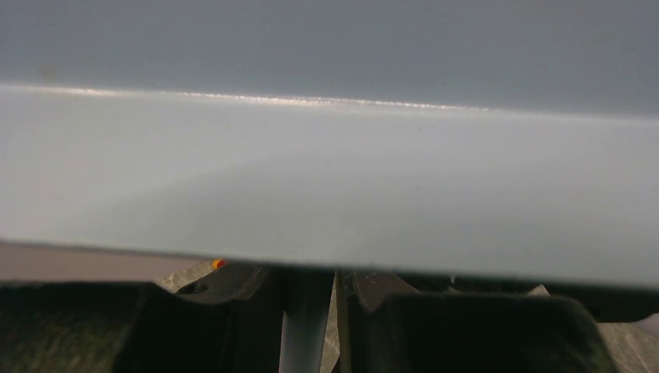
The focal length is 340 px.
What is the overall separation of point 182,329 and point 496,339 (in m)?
0.039

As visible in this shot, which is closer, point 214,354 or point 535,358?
point 535,358

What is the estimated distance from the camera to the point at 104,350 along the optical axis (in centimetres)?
3.1

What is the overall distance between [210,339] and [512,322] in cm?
4.2

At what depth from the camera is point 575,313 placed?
34mm

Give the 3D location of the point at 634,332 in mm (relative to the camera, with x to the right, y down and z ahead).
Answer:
(583, 273, 633)

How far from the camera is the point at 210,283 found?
0.079 meters

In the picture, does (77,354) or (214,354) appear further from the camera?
(214,354)

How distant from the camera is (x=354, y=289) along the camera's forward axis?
78mm

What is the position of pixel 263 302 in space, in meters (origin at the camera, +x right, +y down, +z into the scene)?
(-0.016, 0.027, 0.080)

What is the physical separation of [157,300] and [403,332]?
0.028 meters

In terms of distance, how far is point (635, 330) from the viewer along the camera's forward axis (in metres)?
0.637

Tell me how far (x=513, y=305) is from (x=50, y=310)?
0.046 meters

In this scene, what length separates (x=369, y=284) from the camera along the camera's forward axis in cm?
8.1

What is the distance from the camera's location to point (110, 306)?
0.108 feet

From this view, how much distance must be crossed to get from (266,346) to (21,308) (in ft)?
0.215

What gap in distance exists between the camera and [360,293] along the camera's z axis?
74 mm

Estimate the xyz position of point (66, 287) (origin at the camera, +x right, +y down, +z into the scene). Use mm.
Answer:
(-27, 10, 35)

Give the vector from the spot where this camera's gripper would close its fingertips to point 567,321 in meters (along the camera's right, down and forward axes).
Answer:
(0.030, -0.004, -0.117)

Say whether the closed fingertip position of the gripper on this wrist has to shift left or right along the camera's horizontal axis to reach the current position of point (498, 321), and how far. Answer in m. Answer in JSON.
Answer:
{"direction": "right", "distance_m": 0.023}

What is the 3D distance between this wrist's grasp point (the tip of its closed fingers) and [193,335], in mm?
102

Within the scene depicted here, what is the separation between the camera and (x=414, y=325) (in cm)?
3.3
